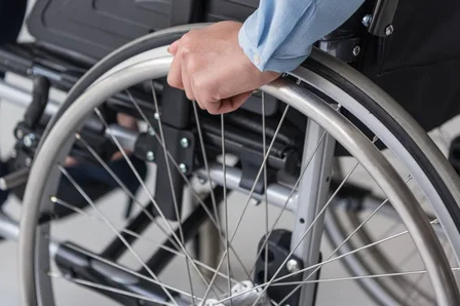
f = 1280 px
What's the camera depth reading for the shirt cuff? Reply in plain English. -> The camera depth at the shirt cuff is 6.1 ft.
